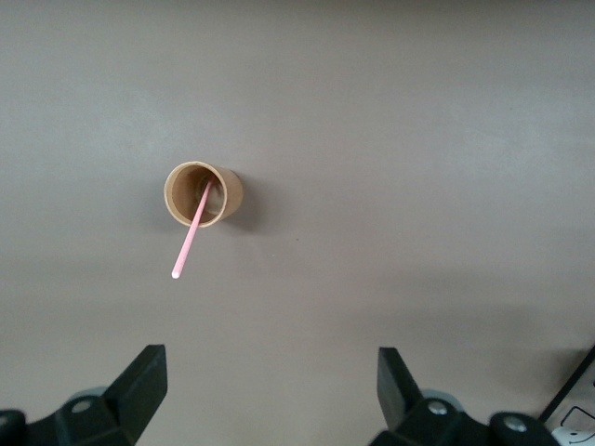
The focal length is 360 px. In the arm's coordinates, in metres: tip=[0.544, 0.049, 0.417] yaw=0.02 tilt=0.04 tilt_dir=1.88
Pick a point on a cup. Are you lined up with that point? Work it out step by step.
Cup: at (231, 193)
Where the gripper would land: (293, 240)
Gap right in the image ≈ -0.081 m
Gap up in the image ≈ 0.076 m
Image right, in the arm's axes = (cos(yaw), sin(yaw)) = (cos(0.02), sin(0.02)) = (1.000, 0.020)
Image up, in the arm's axes = (-sin(yaw), cos(yaw)) = (-0.020, 1.000)
Move = gap right × image right + gap up × image up = -0.081 × (1.000, 0.020) + 0.076 × (-0.020, 1.000) = (-0.083, 0.074) m
Target = tip + move = (0.544, 0.049) + (-0.083, 0.074) = (0.461, 0.123) m
Distance to move = √((-0.083)² + 0.074²) = 0.111 m
Lined up (within 0.02 m)? 0.111 ≥ 0.02, so no
